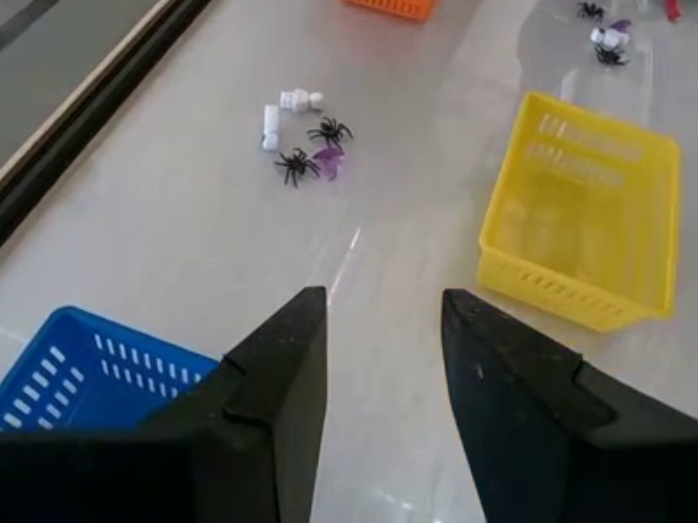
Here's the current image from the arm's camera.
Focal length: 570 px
1. Turn this picture through a half turn: is the blue basket @ [95, 375] then on the left or right of it?
right
2. To get the blue basket @ [95, 375] out of the picture by the longest sideways route, do I slide it left or right?
right
